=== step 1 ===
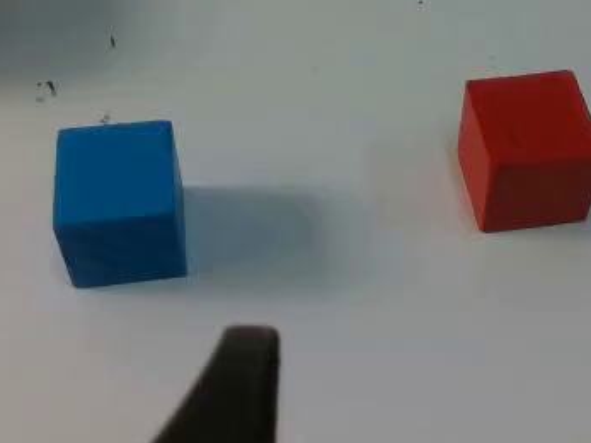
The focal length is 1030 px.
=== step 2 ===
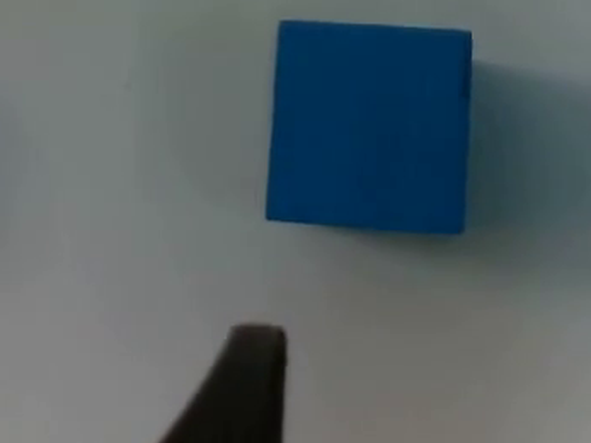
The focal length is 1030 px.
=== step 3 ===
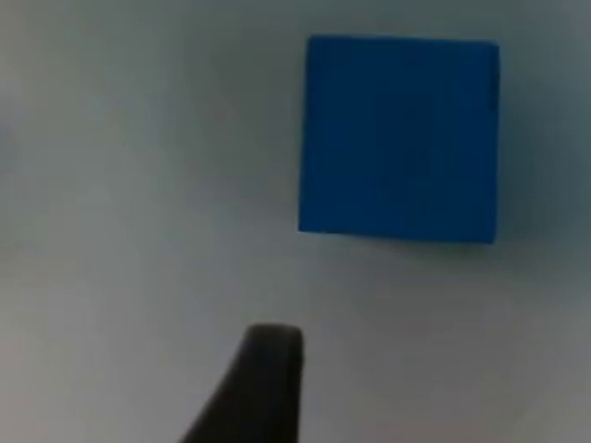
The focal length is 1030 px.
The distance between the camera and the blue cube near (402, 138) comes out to 25.9 cm.
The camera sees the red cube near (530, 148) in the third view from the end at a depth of 43.5 cm.
